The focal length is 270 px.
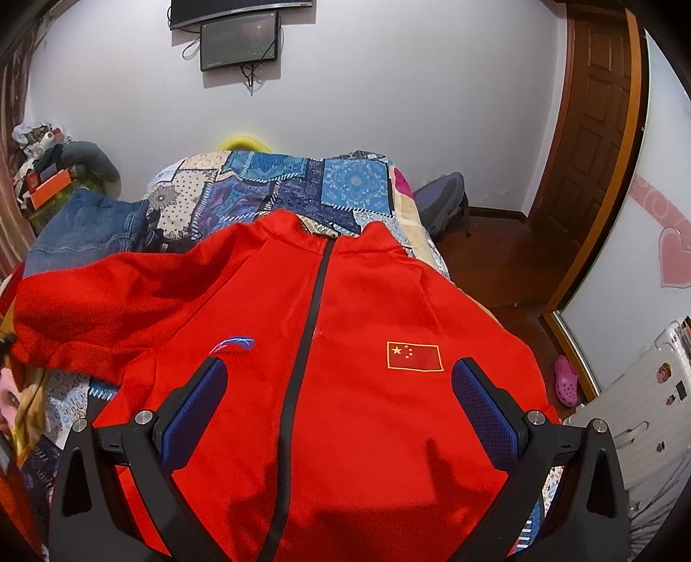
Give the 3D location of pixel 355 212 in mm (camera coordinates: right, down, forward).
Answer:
(47, -183, 649)

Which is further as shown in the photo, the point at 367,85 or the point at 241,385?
the point at 367,85

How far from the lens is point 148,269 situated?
282 mm

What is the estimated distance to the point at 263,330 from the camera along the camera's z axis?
288mm

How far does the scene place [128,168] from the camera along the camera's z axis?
1.120 m

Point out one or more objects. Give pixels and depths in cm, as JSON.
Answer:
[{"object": "red jacket", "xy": [345, 368], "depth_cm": 23.5}, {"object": "bed", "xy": [302, 185], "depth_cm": 63.8}]

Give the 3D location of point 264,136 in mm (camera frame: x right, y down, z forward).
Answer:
(-384, -796, 1220)

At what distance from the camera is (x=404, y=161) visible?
142.8 cm

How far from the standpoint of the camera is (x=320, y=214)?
1.880 feet

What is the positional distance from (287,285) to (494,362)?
0.876ft

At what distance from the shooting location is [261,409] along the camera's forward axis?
196mm

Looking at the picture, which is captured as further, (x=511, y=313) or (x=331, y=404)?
(x=511, y=313)

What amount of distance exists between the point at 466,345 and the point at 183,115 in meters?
1.567

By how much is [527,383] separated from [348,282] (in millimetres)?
253

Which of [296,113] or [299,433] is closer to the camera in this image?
[299,433]

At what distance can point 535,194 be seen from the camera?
1.545 m

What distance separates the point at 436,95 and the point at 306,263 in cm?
143.8

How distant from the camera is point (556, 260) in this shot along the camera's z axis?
1.384 metres
